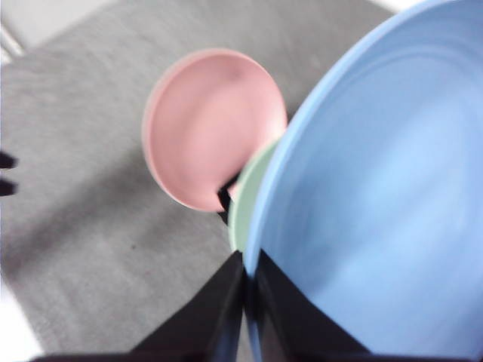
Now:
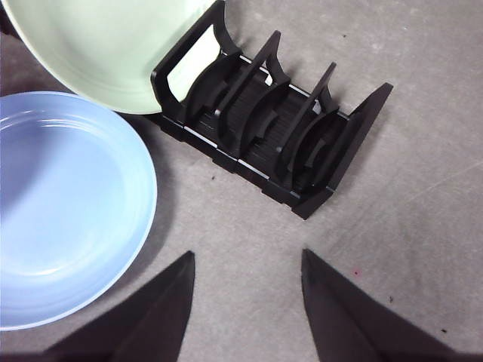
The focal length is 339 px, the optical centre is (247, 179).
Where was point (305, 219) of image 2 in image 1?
out of view
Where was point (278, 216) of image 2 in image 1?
out of view
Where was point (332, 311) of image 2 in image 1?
on the gripper
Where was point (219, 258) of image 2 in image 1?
out of view
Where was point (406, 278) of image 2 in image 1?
out of view
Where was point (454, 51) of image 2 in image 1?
out of view
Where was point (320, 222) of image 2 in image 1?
out of view
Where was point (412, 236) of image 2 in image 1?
out of view
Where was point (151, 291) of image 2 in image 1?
on the gripper
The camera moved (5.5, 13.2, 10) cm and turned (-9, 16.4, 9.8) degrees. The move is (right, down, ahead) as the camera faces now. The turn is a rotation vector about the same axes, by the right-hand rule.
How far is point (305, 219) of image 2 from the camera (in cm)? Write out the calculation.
Same point in image 1: out of view, so can't triangulate
Estimated depth ~ 32.2 cm
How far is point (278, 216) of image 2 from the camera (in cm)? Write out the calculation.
Same point in image 1: out of view, so can't triangulate
Estimated depth ~ 32.3 cm
